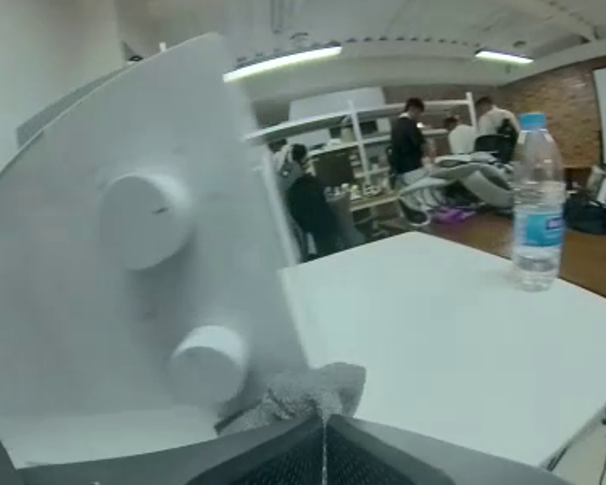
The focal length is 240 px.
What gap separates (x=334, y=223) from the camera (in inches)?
83.18

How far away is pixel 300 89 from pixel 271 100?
61.9cm

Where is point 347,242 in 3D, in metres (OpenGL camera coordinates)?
(0.392, 0.006, -2.162)

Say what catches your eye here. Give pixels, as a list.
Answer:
- grey cloth [313,398]

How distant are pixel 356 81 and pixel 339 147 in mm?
1935

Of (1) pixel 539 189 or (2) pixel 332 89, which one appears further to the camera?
(2) pixel 332 89

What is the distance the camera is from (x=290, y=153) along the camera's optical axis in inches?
74.74

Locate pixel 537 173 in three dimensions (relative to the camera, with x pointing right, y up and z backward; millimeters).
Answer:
(327, 117, -264)

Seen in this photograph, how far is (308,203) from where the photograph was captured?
2050mm

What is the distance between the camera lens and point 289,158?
1900 mm

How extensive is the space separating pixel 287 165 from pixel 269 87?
3733mm

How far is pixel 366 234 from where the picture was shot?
2.224m

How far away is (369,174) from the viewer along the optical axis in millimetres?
4399

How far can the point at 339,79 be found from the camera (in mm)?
4758

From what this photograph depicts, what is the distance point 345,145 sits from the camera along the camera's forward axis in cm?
419.9

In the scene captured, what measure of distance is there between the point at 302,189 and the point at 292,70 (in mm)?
3858
